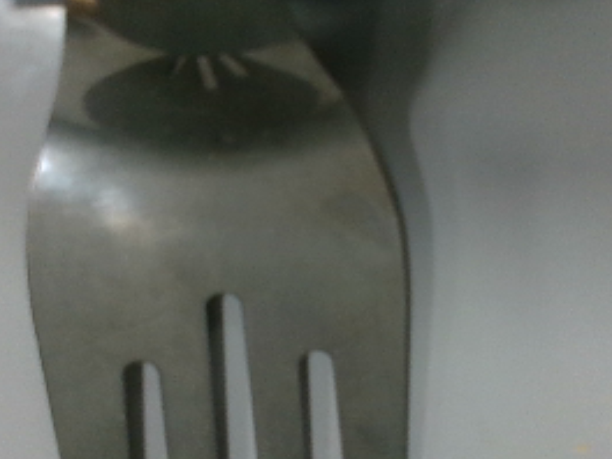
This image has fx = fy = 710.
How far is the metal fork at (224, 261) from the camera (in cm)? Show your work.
True size ≈ 4.1 cm
Endpoints: (28, 261), (404, 261)
Apparent size = 404 - 28 = 376 px
Depth = focal length · true size / apparent size = 710 · 4.1 / 376 = 7.7 cm
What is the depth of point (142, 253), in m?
0.077
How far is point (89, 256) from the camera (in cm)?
7.7
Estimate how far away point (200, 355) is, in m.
0.082
